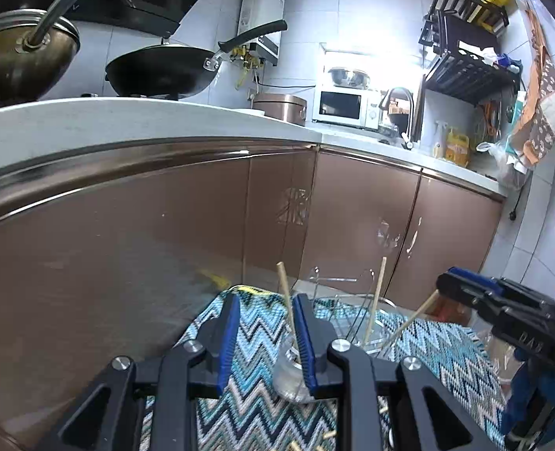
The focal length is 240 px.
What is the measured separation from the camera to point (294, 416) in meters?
0.235

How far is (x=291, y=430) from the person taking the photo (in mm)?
215

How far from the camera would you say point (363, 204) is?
979mm

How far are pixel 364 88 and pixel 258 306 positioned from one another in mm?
1441

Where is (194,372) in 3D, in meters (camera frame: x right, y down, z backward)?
(-0.028, 0.049, -0.067)

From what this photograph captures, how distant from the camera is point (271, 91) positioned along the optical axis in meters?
1.464

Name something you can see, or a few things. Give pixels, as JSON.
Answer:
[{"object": "holder", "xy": [352, 318]}]

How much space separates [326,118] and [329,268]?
932 millimetres

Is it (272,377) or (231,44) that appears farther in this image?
(231,44)

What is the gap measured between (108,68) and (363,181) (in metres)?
0.970

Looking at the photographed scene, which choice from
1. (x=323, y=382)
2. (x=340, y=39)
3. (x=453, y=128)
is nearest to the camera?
(x=323, y=382)

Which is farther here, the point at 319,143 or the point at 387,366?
the point at 319,143

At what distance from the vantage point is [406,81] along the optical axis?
1170 mm

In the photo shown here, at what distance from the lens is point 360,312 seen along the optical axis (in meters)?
0.430

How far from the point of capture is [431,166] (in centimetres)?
81.3

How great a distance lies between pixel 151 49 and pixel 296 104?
1.009 metres

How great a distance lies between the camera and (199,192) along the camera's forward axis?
33.3cm

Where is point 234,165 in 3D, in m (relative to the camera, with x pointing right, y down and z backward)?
(-0.074, -0.105, -0.404)
